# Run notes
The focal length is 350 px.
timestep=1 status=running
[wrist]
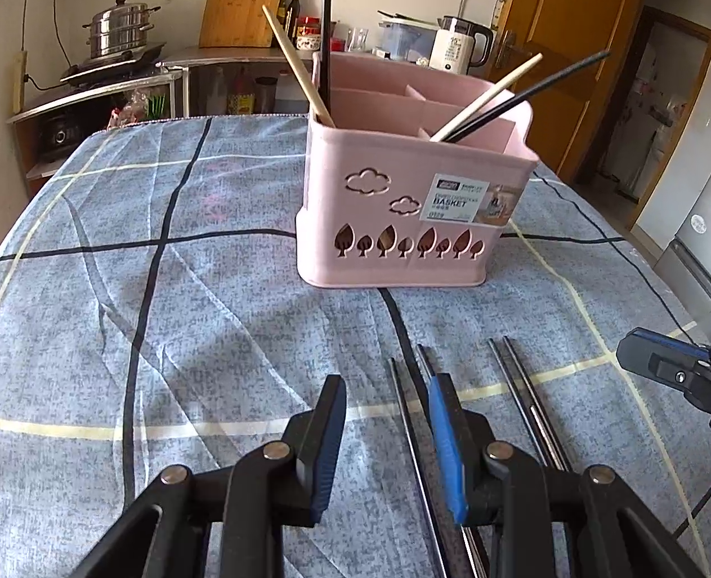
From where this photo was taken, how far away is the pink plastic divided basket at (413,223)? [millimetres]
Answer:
215
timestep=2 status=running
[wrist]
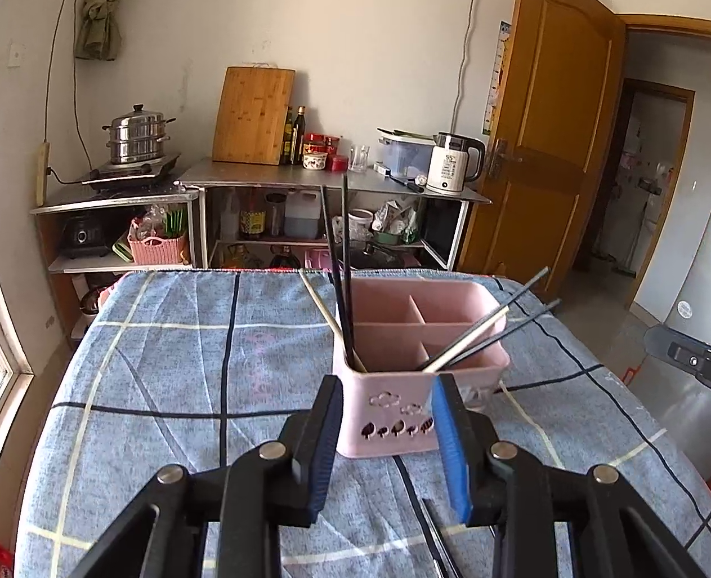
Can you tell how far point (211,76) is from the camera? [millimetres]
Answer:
1234
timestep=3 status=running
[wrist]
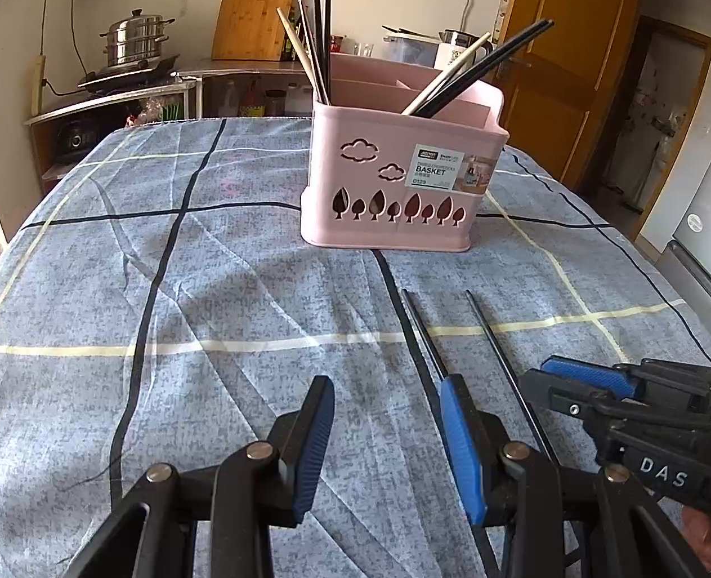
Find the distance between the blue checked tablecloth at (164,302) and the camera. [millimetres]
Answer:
198
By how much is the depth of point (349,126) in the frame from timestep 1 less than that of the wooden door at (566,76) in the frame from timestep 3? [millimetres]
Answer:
983
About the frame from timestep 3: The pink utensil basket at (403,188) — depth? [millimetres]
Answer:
250
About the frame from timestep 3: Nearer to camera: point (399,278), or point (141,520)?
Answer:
point (141,520)
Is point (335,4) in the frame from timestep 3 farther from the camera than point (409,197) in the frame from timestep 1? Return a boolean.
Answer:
True
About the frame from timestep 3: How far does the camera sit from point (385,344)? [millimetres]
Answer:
202
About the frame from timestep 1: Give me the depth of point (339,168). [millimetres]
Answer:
181
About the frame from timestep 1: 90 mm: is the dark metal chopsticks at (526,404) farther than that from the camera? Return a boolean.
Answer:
True
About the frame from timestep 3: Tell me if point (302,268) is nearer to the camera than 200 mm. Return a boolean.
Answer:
False
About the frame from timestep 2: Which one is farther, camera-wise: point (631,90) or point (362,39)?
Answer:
point (631,90)
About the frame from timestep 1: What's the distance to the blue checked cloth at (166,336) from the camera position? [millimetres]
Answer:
184
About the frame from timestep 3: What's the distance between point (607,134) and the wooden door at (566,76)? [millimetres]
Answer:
1797
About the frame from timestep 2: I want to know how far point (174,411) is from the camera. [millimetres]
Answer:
309
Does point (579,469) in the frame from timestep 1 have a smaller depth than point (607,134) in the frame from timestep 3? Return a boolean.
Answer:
True
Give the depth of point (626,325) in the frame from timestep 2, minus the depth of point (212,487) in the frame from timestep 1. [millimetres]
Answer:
2002
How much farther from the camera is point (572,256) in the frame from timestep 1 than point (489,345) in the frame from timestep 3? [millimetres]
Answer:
105
